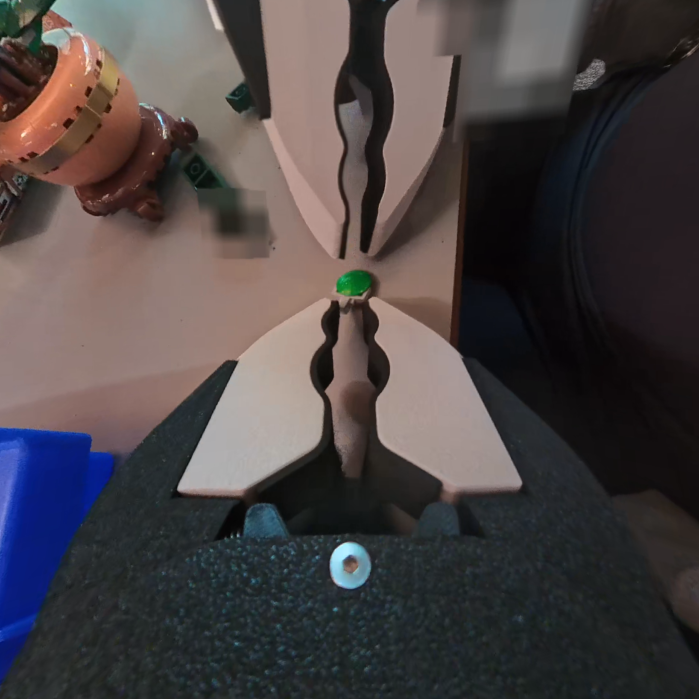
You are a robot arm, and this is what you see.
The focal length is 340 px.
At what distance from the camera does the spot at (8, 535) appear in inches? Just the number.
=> 5.0
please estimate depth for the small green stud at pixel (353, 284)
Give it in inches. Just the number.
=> 5.8
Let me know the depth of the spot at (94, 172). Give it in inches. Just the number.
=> 7.3
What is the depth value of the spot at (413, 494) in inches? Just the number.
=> 2.8
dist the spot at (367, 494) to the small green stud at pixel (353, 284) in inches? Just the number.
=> 3.3
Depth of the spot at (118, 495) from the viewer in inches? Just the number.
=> 2.6
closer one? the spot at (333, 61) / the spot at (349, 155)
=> spot at (333, 61)
